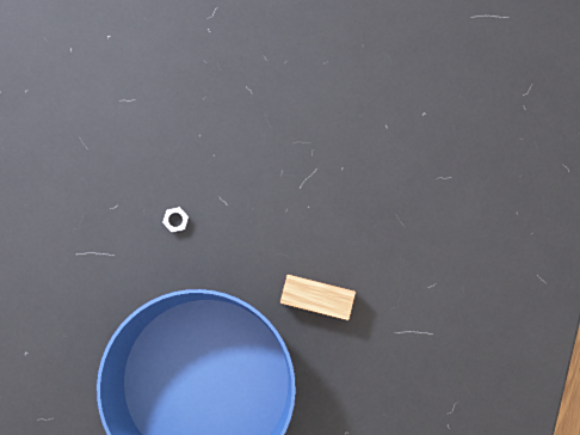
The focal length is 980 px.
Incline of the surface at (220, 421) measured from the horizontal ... 0 deg
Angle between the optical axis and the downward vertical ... 5 deg
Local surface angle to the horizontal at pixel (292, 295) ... 0 deg
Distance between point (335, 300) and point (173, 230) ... 5 inches
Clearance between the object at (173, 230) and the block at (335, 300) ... 3 inches
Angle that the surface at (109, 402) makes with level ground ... 85 deg
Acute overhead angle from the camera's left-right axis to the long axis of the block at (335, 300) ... 14 deg
